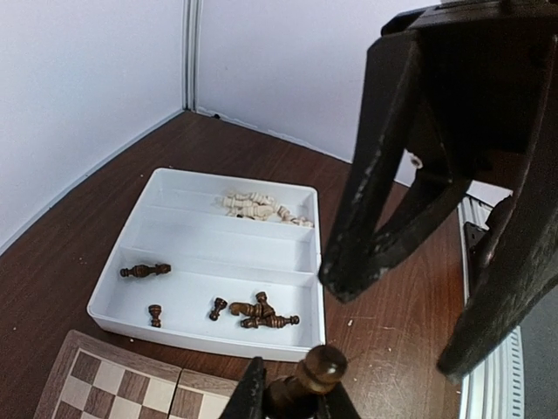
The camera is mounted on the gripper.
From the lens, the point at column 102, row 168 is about 494 millimeters away.
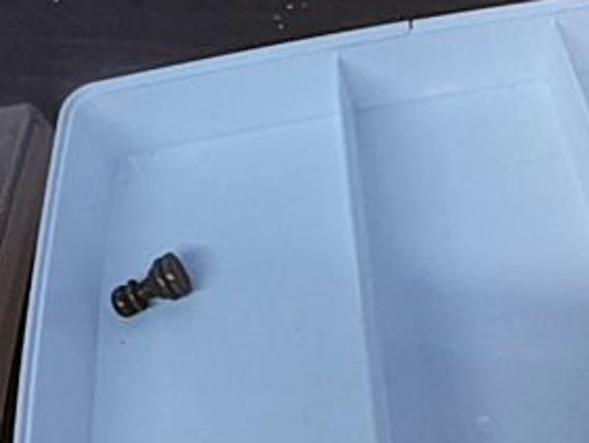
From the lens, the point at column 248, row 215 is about 261 millimeters away.
